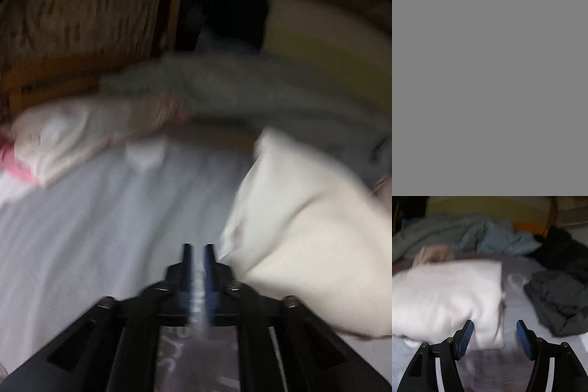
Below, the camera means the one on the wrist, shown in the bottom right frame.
**Which one is deeper in the image, the bedsheet at pixel [513, 304] or the light blue quilted cover at pixel [495, 238]?**
the light blue quilted cover

**What's the camera's distance to pixel [554, 262]?**
15.8 in

**Next: depth of pixel [484, 247] minus depth of pixel [508, 312].**
13.2 in

**Check whether the distance from the camera to pixel [526, 303] exceeds 6 in.**
yes

**What distance is pixel [488, 377] from the camera at?**
4.0 in

**Looking at this photo, what's the depth of pixel [504, 259]?**
18.5 in

**Less than 10 in from the camera: is that where pixel [487, 247] is?**
no

**How far is the light blue quilted cover at pixel [495, 238] to pixel [508, 312]?**
19.4 in

